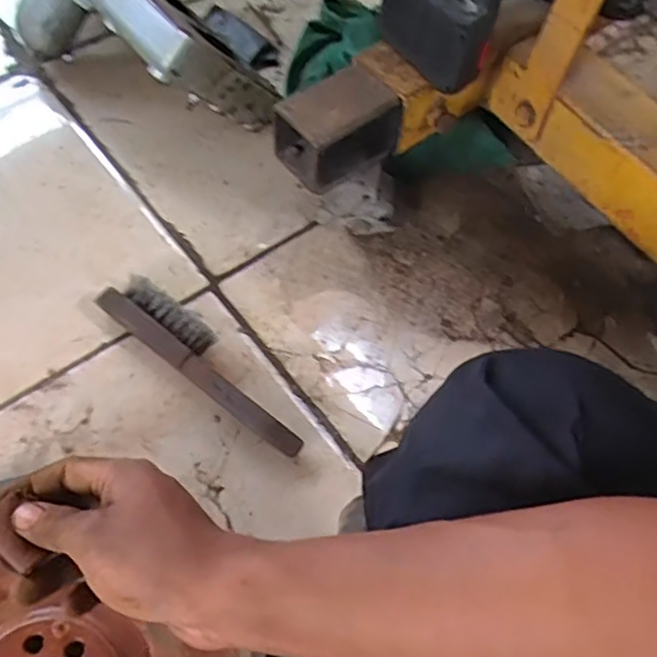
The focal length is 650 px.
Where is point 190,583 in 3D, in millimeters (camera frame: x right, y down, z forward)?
(-64, 118, 299)

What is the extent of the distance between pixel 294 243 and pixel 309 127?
6.50 inches

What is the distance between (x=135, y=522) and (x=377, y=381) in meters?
0.333

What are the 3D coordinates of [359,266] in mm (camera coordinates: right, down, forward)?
(32, -64, 669)

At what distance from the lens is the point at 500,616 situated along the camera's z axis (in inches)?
10.75

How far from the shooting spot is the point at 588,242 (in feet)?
2.293

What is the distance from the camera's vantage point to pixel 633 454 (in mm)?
326

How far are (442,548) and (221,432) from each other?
0.317m

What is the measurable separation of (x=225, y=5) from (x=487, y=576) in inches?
31.22

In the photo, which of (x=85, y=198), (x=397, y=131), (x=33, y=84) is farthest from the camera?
(x=33, y=84)

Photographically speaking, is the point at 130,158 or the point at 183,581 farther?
the point at 130,158

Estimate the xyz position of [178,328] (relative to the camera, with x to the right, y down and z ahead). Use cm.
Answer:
(-13.7, 0.0, 58.8)

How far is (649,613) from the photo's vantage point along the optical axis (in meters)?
0.260

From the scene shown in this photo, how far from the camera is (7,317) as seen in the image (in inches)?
24.27

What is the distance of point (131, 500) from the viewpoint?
318mm

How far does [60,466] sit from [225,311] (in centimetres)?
29.1

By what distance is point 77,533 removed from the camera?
31.4 cm

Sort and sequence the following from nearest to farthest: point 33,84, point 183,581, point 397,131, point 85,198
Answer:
point 183,581
point 397,131
point 85,198
point 33,84

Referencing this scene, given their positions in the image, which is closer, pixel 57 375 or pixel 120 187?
pixel 57 375

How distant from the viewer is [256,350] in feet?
2.034

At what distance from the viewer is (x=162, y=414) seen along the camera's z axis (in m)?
0.582

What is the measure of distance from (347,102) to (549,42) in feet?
0.573
